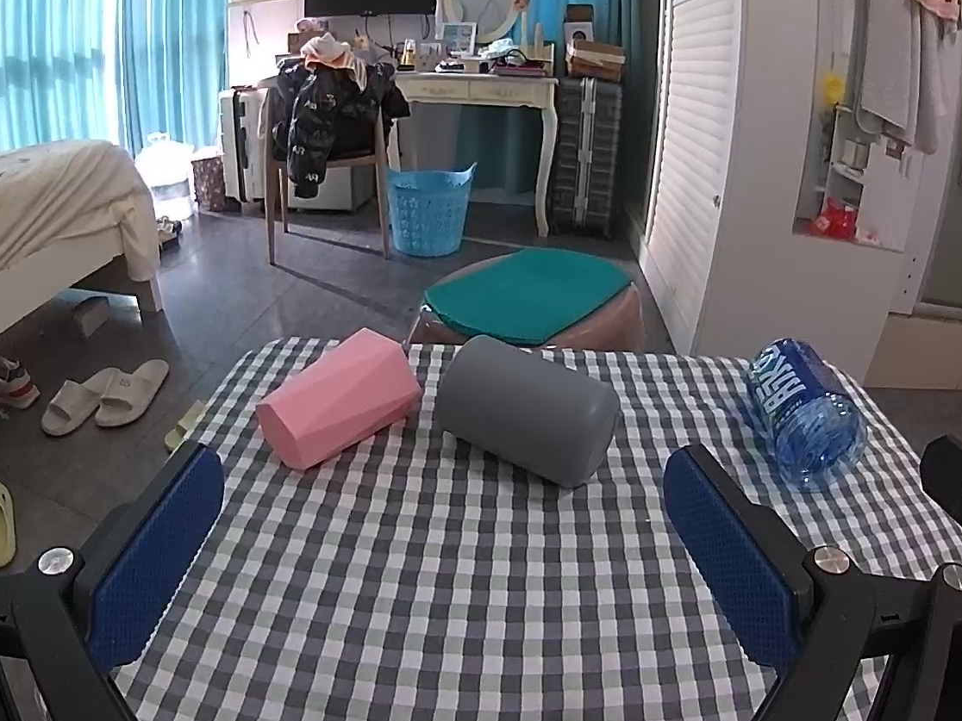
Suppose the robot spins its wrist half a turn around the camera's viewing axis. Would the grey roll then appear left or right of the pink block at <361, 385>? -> left
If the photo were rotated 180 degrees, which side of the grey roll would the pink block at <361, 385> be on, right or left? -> right
